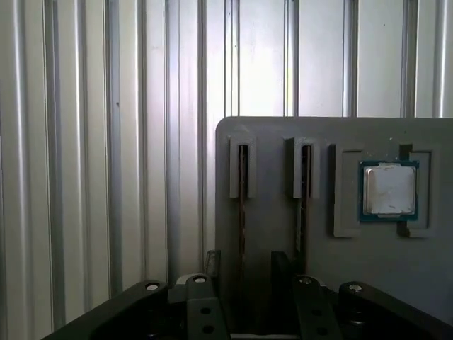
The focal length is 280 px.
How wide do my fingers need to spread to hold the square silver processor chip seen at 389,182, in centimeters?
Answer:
3.2 centimeters
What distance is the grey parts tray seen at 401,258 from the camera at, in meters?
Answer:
0.181 meters
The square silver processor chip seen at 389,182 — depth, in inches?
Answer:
6.6 inches
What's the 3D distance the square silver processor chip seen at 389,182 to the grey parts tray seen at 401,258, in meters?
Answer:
0.055 meters
